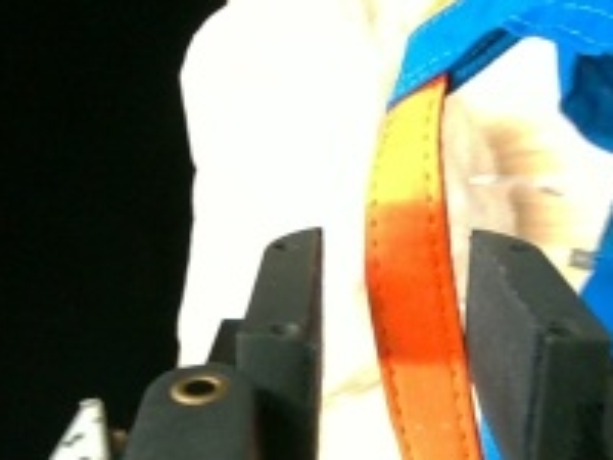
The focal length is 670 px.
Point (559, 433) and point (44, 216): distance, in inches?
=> around 47.3 inches
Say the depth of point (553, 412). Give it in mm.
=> around 75 millimetres
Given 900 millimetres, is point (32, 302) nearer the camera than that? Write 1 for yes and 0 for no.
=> 0
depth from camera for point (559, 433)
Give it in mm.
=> around 75 millimetres
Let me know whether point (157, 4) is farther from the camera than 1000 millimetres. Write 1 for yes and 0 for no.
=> 1
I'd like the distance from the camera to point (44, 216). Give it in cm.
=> around 117.6 centimetres
